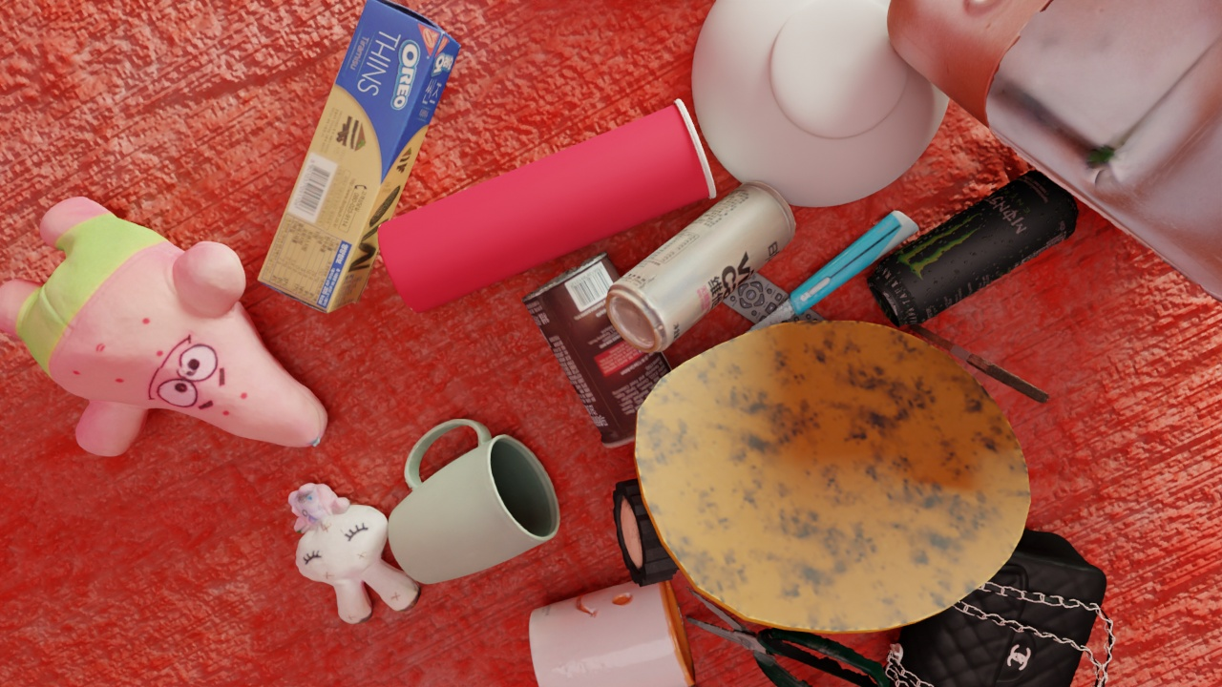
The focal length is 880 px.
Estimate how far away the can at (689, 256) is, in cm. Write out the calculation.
Edge pixels: (618, 333), (780, 195)
True size parallel to the image plane ≈ 14.1 cm
Apparent size = √((780 - 618)² + (333 - 195)²) = 213 px
Distance = focal length · true size / apparent size = 880 · 14.1 / 213 = 58.3 cm
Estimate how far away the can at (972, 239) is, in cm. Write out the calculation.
Edge pixels: (879, 305), (1069, 192)
True size parallel to the image plane ≈ 15.2 cm
Apparent size = √((1069 - 879)² + (305 - 192)²) = 221 px
Distance = focal length · true size / apparent size = 880 · 15.2 / 221 = 60.5 cm
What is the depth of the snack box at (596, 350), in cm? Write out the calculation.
Edge pixels: (543, 284), (632, 439)
True size parallel to the image plane ≈ 12.5 cm
Apparent size = √((632 - 543)² + (439 - 284)²) = 179 px
Distance = focal length · true size / apparent size = 880 · 12.5 / 179 = 61.5 cm
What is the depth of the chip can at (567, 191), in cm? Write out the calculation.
Edge pixels: (387, 272), (701, 144)
True size parallel to the image plane ≈ 23.1 cm
Apparent size = √((701 - 387)² + (272 - 144)²) = 339 px
Distance = focal length · true size / apparent size = 880 · 23.1 / 339 = 60.0 cm
